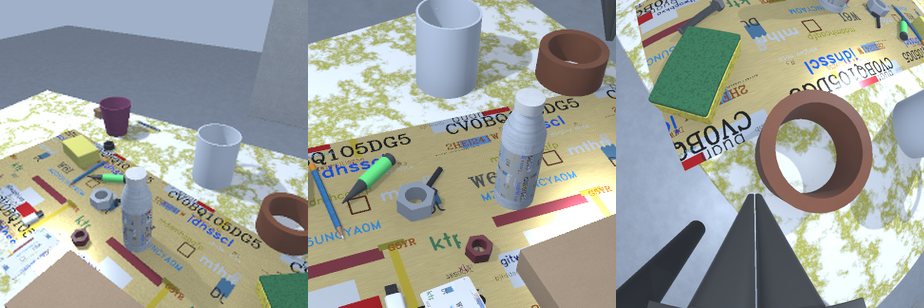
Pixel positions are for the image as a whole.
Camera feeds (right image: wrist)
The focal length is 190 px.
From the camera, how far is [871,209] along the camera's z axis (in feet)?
0.633

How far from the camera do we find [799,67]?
0.198 m

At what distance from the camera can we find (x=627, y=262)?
72.5 cm

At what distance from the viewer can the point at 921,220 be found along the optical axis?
0.206 m

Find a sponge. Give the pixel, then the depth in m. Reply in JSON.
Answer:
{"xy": [697, 74], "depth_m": 0.147}

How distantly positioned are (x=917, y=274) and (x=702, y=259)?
5.617ft

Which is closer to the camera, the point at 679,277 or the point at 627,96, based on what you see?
the point at 679,277

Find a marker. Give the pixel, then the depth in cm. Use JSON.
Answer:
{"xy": [904, 29], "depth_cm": 23.1}

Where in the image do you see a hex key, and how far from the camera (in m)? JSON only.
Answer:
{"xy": [877, 18], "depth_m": 0.233}

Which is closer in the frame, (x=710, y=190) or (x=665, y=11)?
(x=665, y=11)

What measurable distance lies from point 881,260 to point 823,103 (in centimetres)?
21.7

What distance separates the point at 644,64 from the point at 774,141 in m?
0.189

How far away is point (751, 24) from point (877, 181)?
0.249m

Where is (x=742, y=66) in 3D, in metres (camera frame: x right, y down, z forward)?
(-0.030, -0.098, 0.188)

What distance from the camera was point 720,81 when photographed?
0.501 ft

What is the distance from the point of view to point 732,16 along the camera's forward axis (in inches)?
7.68

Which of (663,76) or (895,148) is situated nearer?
(663,76)

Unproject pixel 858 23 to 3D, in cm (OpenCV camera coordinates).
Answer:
(14.9, -21.3, 22.8)

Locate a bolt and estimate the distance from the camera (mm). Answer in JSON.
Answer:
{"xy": [702, 15], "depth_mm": 176}

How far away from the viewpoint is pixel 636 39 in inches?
6.79

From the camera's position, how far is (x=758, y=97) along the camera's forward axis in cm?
18.6
